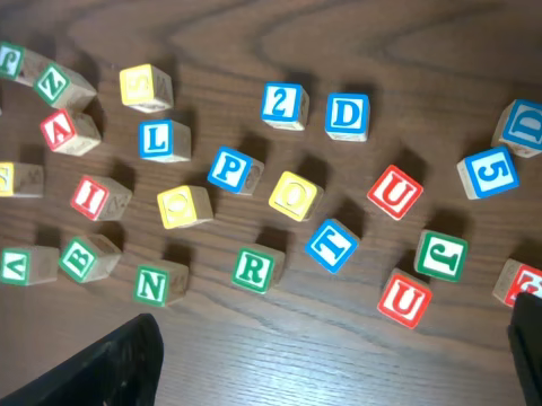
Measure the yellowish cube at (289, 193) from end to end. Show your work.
Real size ≈ 3.4 cm
Opposite edges: (275, 186), (314, 207)
Size in pixels = √((314 − 275)² + (207 − 186)²) = 44 px
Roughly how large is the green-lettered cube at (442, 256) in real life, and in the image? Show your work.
Real size ≈ 3.4 cm
Opposite edges: (417, 249), (465, 262)
Size in pixels = √((465 − 417)² + (262 − 249)²) = 50 px
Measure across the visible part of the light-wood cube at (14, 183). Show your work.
Real size ≈ 3.1 cm
Opposite edges: (14, 162), (14, 196)
Size in pixels = 196 − 162 = 34 px
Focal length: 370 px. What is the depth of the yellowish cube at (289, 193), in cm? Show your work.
Distance from the camera = focal length × real size ÷ size in pixels = 370 × 3.4 ÷ 44 = 28.6 cm
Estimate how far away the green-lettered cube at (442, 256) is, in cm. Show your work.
Distance from the camera = focal length × real size ÷ size in pixels = 370 × 3.4 ÷ 50 = 25.2 cm
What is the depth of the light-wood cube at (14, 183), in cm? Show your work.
Distance from the camera = focal length × real size ÷ size in pixels = 370 × 3.1 ÷ 34 = 33.7 cm
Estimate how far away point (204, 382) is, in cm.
32.0
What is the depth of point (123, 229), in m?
0.338
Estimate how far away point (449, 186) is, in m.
0.288
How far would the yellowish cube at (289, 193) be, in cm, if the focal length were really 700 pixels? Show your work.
Distance from the camera = focal length × real size ÷ size in pixels = 700 × 3.4 ÷ 44 = 54.1 cm
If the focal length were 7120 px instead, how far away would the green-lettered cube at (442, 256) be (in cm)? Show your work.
Distance from the camera = focal length × real size ÷ size in pixels = 7120 × 3.4 ÷ 50 = 484.2 cm
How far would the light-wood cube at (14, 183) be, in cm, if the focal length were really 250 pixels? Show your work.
Distance from the camera = focal length × real size ÷ size in pixels = 250 × 3.1 ÷ 34 = 22.8 cm
